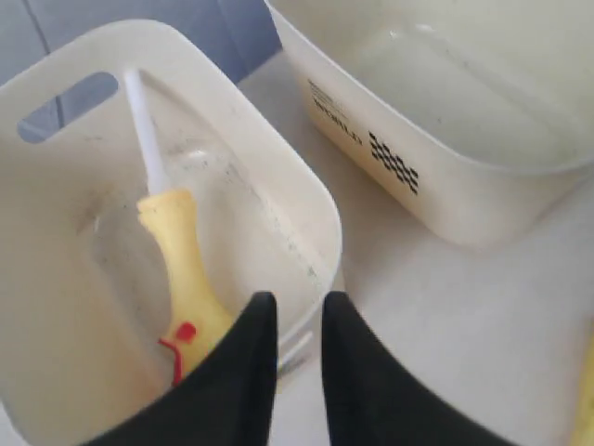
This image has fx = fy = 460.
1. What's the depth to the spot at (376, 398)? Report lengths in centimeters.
7.1 centimeters
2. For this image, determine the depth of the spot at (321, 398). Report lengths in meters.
0.312 meters
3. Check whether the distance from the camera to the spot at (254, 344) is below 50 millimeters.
No
